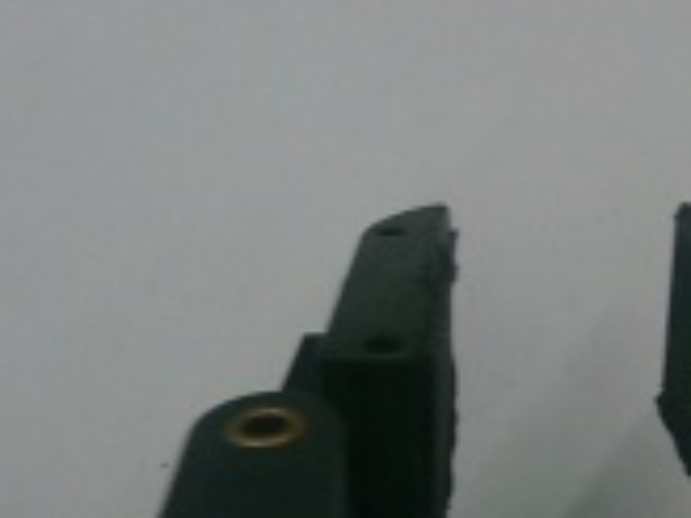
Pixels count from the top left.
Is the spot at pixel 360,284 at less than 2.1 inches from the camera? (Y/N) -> N
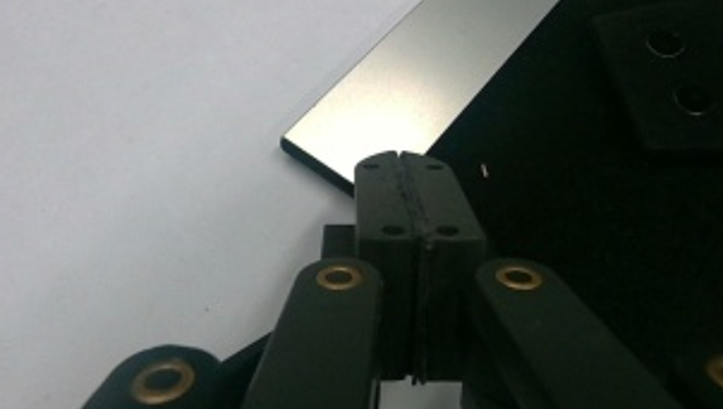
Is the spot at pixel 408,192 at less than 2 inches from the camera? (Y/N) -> N
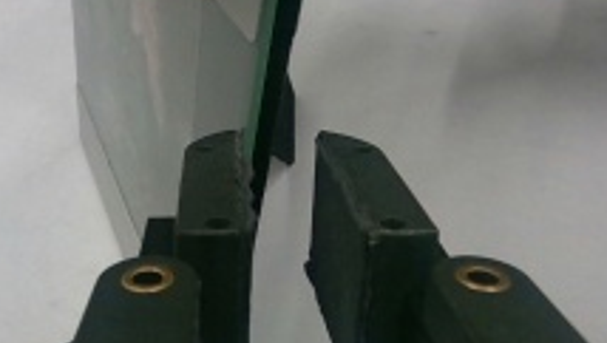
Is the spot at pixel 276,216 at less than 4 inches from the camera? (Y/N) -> N
